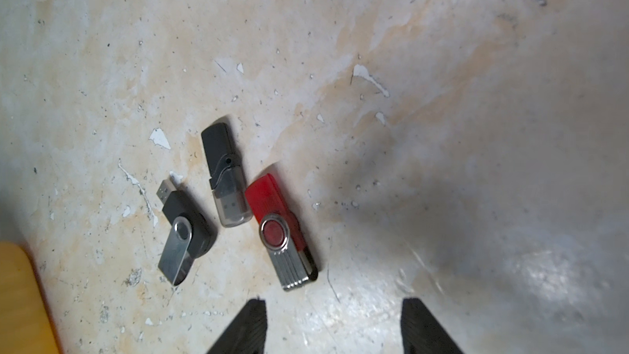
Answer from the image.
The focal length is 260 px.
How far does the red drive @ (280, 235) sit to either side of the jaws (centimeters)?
left 2.5 cm
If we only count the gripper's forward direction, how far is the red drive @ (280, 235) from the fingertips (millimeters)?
39 mm
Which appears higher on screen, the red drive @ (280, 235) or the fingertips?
the red drive @ (280, 235)
